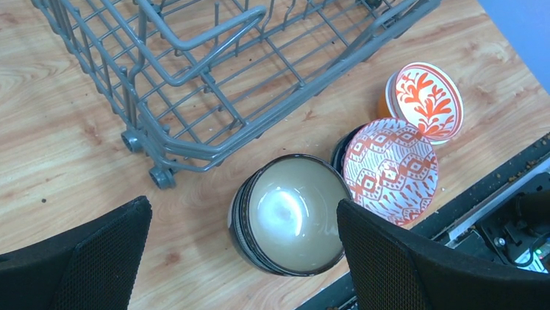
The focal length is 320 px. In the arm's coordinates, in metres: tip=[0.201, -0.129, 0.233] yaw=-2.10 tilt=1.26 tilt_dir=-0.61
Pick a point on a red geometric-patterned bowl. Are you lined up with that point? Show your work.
Red geometric-patterned bowl: at (390, 159)
Going straight down, the gripper lands at: (195, 249)
Error right in the image ≈ 0.222 m
Error up in the image ≈ 0.111 m
Image right, in the arm's axes = (cos(yaw), sin(yaw)) = (cos(-2.10), sin(-2.10)) = (-0.505, -0.863)
Image up, in the arm's axes = (-sin(yaw), cos(yaw)) = (0.863, -0.505)
Move = error right * image right + error up * image up = 0.222 * (-0.505, -0.863) + 0.111 * (0.863, -0.505) = (-0.016, -0.248) m
New position = tip + move = (0.201, -0.129) + (-0.016, -0.248) = (0.185, -0.377) m
Length of the move = sqrt((-0.016)^2 + (-0.248)^2) = 0.249 m
Lined up (within 0.02 m)? 0.249 >= 0.02, so no
